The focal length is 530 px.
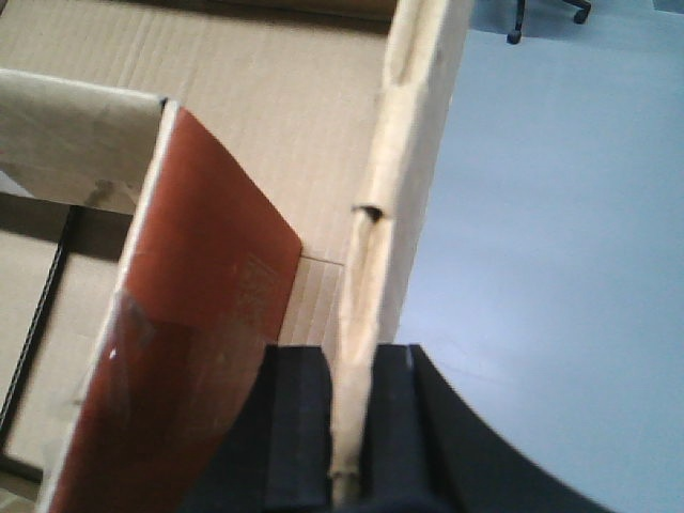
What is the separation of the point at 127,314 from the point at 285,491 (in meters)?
0.09

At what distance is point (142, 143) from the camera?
19.1 centimetres

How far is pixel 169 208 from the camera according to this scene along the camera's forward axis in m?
0.16

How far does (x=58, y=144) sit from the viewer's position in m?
0.21

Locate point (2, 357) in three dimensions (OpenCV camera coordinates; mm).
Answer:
(-161, 57, 252)

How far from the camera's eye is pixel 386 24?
30.4 cm

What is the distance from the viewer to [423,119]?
130 millimetres

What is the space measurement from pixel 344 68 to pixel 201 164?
15.4 centimetres

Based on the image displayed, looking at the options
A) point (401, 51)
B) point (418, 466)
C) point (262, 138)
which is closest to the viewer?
point (418, 466)

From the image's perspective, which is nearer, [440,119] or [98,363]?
[98,363]

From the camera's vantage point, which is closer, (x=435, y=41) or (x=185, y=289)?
(x=435, y=41)

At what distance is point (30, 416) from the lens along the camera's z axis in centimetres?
27.0

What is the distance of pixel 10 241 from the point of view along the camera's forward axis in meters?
0.29

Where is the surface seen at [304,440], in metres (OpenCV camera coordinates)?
(-0.006, 0.032, 0.084)

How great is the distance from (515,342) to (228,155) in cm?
120.0

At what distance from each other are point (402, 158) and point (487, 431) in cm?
6.0

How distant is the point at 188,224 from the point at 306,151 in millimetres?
133

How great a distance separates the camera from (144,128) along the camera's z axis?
18.1 cm

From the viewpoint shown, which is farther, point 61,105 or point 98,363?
point 61,105

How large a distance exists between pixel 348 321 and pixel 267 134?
0.21 meters

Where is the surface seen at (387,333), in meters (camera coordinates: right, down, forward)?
(0.012, 0.024, 0.131)

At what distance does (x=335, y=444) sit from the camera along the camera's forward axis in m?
0.09

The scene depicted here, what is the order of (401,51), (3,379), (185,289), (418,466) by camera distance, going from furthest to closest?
(3,379)
(185,289)
(401,51)
(418,466)
